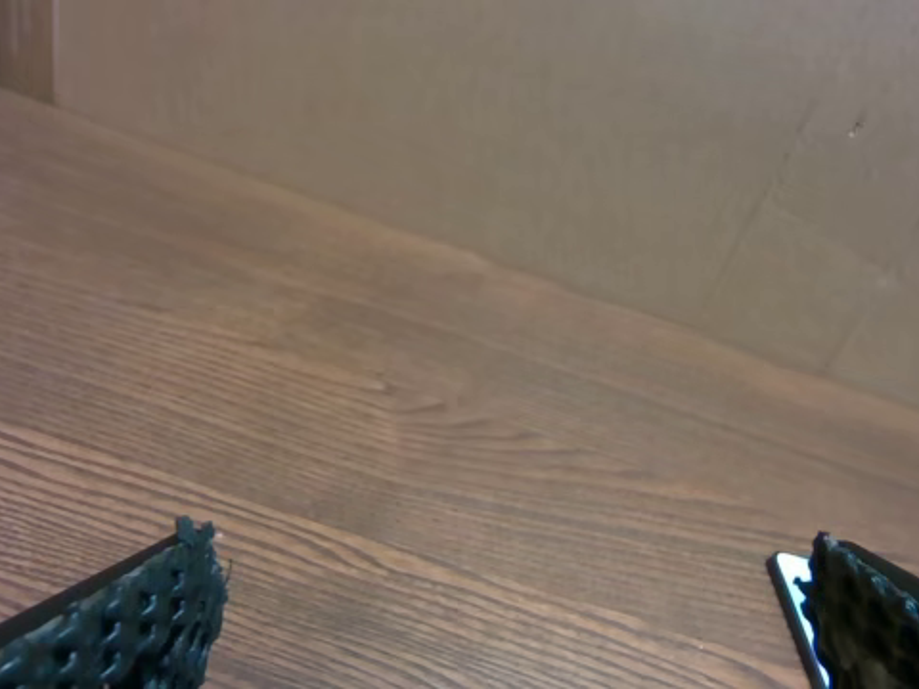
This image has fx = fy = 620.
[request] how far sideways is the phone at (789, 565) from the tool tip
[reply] For the phone at (789, 565): 16cm right.
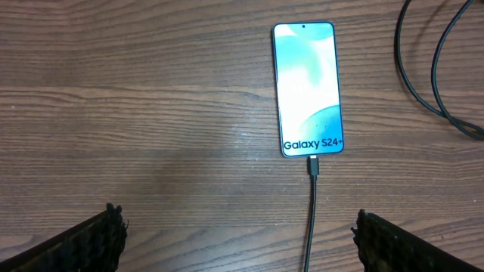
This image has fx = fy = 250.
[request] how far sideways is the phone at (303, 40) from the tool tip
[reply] For the phone at (303, 40): 7cm right.
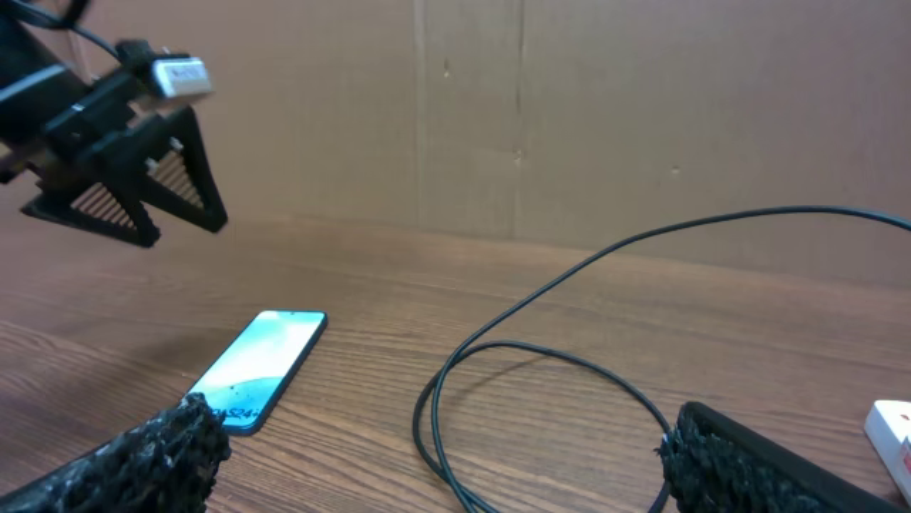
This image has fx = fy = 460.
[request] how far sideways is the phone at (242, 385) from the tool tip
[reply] For the phone at (242, 385): 17cm left.
